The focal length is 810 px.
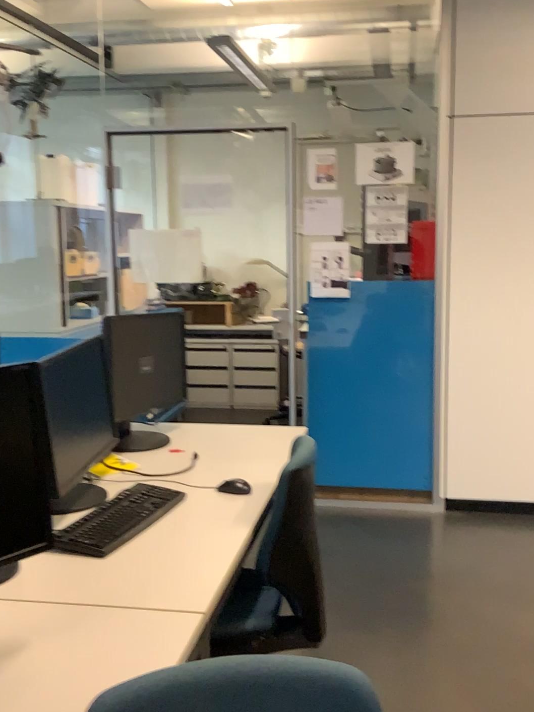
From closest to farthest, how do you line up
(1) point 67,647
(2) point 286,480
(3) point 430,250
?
1. (1) point 67,647
2. (2) point 286,480
3. (3) point 430,250

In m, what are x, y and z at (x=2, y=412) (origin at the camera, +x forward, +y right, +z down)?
(1.48, -0.48, 0.10)

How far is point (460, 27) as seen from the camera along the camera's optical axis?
4.01 metres

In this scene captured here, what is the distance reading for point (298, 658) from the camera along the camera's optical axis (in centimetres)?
105

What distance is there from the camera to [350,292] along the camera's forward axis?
4.35 m

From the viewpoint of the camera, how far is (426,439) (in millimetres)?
4389

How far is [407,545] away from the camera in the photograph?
390 cm

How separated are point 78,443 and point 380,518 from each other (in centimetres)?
235

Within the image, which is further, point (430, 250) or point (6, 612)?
point (430, 250)

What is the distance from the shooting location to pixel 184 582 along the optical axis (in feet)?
5.87

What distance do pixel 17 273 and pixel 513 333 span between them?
9.16ft

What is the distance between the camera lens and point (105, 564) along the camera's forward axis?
1.89 metres

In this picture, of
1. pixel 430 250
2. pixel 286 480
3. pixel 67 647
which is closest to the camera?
pixel 67 647

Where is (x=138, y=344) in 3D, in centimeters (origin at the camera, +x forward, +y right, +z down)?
(290, -46, -4)

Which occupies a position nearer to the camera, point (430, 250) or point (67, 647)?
point (67, 647)

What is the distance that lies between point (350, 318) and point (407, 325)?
31cm

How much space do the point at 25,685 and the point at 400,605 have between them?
2119 mm

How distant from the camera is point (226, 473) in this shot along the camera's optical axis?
101 inches

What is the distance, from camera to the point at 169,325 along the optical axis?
10.3 ft

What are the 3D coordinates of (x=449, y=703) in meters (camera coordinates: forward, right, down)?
(2.56, 0.58, 1.10)

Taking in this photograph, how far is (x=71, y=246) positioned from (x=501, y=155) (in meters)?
2.49

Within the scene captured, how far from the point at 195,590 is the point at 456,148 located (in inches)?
120
